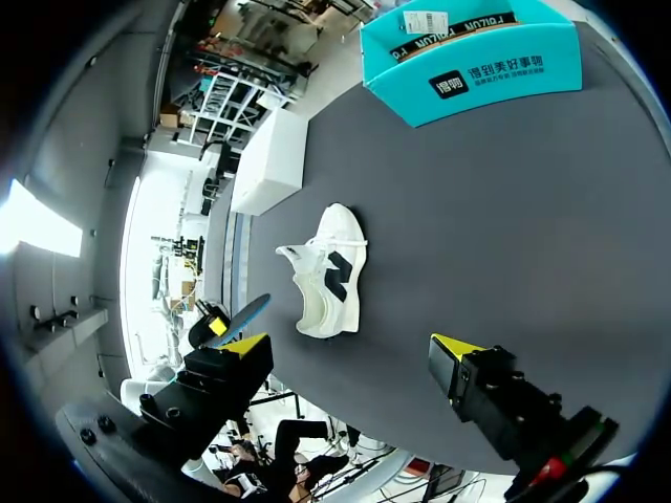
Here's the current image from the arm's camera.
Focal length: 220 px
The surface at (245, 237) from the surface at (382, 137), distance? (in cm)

87.9 centimeters

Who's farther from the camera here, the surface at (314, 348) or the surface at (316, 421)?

the surface at (316, 421)

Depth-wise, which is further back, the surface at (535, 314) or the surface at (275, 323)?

the surface at (275, 323)

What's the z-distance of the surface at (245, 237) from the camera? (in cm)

105.3 centimeters

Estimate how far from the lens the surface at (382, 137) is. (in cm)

45.5 centimeters

